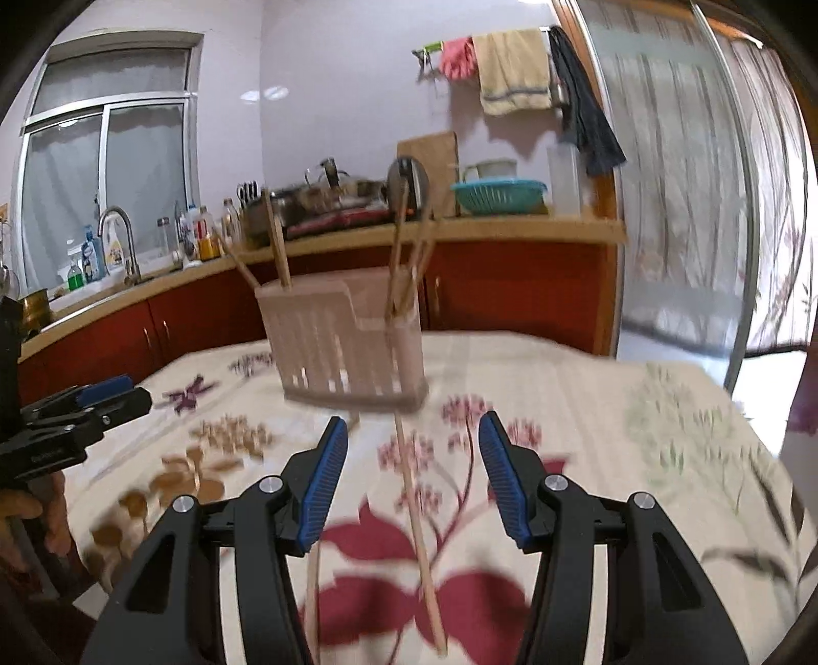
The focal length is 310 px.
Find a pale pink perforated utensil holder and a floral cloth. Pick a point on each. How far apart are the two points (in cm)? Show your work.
Pale pink perforated utensil holder: at (331, 340), depth ≈ 31.4 cm
Floral cloth: at (623, 428), depth ≈ 25.4 cm
Gap across the image ≈ 30.7 cm
Depth gap = 31.4 - 25.4 = 6.0 cm
Straight-line distance = √(gap across the image² + depth gap²) = √(30.7² + 6.0²) = 31.3 cm
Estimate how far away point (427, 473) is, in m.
0.25
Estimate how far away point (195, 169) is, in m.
1.17
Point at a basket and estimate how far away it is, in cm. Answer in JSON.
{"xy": [486, 195], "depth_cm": 79.5}
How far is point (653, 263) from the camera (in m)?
0.99
